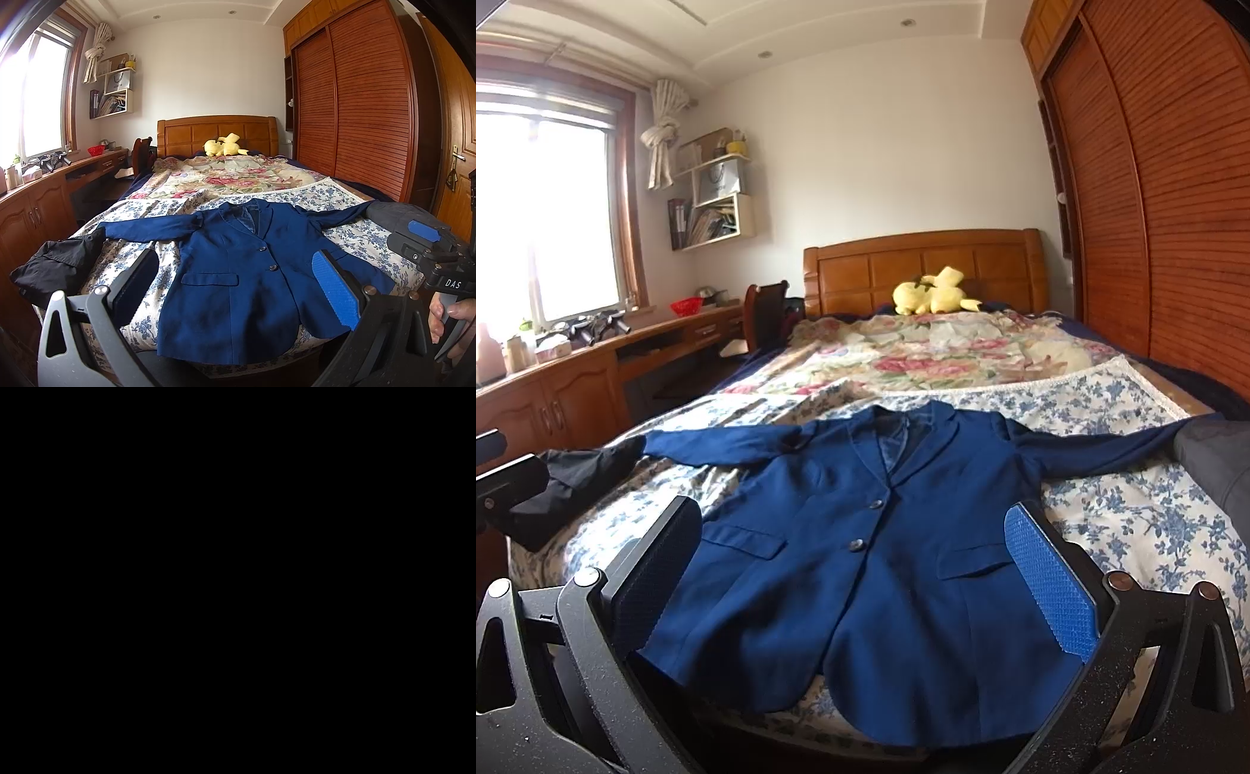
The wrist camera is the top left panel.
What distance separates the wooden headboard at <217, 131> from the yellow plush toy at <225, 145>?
The straight-line distance between the wooden headboard at <217, 131> and the yellow plush toy at <225, 145> is 24.7 centimetres.
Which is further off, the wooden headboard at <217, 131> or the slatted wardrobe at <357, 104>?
Between the slatted wardrobe at <357, 104> and the wooden headboard at <217, 131>, the one that lies farther from the camera is the wooden headboard.
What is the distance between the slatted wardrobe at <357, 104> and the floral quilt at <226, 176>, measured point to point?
Measured in 3D, the distance from the slatted wardrobe at <357, 104> to the floral quilt at <226, 176> is 112.9 centimetres.
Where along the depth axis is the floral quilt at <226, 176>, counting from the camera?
The camera's distance to the floral quilt at <226, 176> comes out to 143.5 centimetres.
